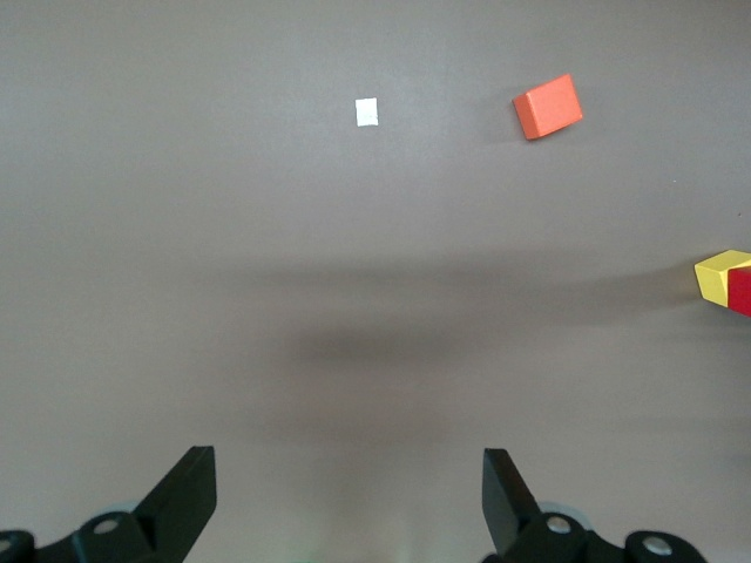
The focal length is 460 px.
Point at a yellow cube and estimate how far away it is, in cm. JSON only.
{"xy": [710, 270], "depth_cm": 54.2}
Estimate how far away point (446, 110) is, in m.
0.522
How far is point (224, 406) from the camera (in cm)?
61.4
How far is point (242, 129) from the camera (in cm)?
52.7
